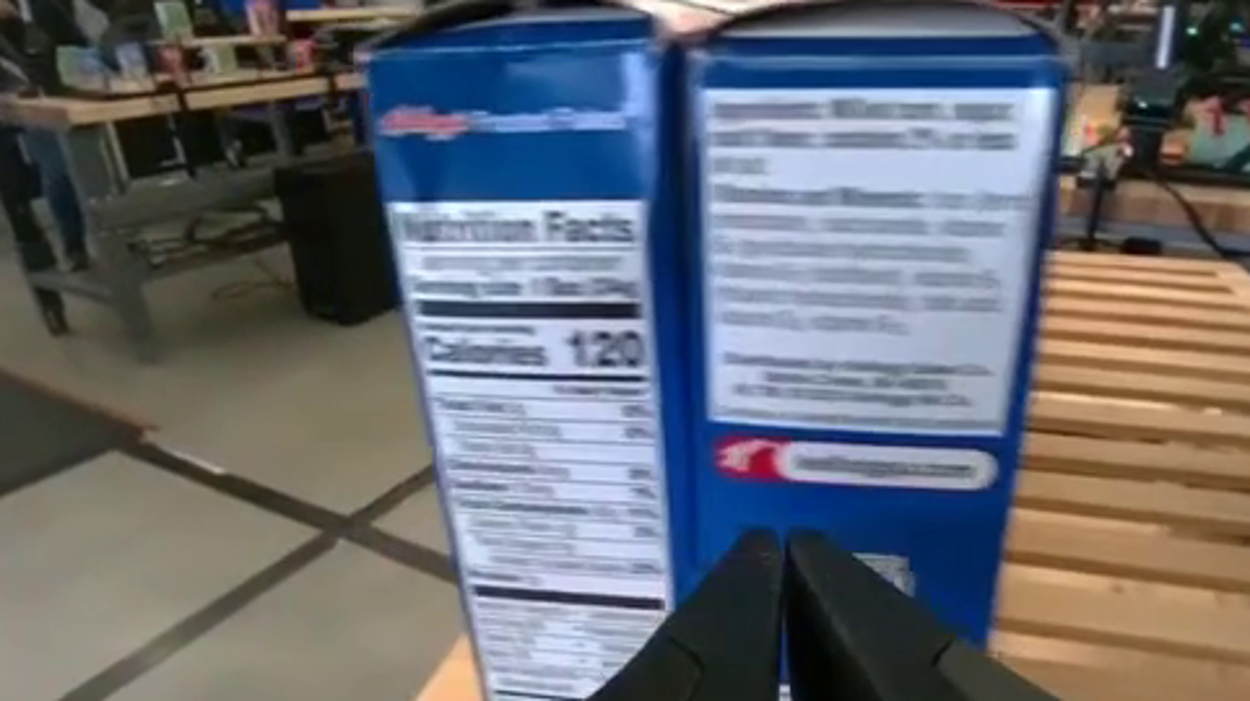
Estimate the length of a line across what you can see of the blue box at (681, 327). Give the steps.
Physical size ~ 7.9 cm
Edge pixels: (419, 376), (1041, 262)
Size in pixels = sqrt((1041 - 419)**2 + (376 - 262)**2) = 632 px
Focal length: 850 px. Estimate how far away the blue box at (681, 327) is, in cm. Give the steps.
Depth = focal length * physical size / size in pixels = 850 * 7.9 / 632 = 10.6 cm
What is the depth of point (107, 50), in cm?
278.4
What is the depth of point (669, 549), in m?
0.12
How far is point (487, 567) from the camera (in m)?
0.13
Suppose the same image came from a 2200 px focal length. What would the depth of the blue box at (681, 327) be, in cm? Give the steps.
Depth = focal length * physical size / size in pixels = 2200 * 7.9 / 632 = 27.5 cm
